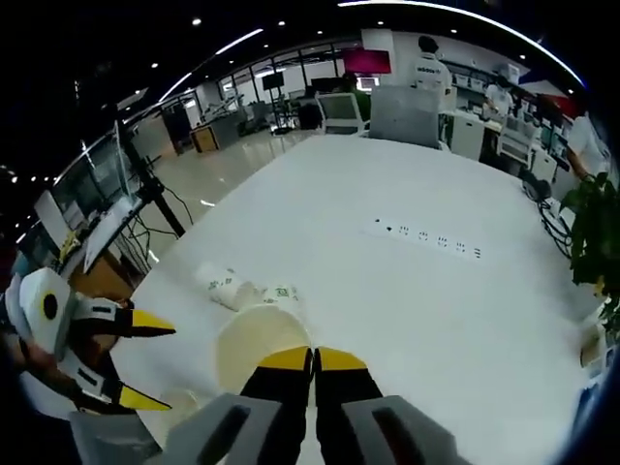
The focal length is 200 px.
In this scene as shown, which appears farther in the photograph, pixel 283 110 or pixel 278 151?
pixel 283 110

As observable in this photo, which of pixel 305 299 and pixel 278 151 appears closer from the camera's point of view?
pixel 305 299

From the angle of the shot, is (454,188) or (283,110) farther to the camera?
(283,110)

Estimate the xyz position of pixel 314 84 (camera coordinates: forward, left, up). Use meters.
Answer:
(3.047, -0.062, 3.184)

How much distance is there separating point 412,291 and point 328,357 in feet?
0.82

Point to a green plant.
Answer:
(591,232)

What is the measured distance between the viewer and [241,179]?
7.859 feet

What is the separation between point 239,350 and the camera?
4.68 inches

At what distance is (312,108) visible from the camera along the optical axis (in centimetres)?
310.7

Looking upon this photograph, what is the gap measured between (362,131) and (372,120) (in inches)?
4.01

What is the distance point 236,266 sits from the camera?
1.282ft

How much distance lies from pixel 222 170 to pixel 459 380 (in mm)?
3426

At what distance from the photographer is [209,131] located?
3405mm

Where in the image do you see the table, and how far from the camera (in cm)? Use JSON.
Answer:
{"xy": [388, 174], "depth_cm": 55.4}

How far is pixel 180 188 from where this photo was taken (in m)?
2.76

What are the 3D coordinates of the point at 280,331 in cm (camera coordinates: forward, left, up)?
(12.1, 2.0, -5.4)

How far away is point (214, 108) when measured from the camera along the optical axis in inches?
138.37

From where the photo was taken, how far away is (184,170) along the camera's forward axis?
11.461 feet

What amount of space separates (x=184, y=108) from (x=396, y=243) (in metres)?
6.68
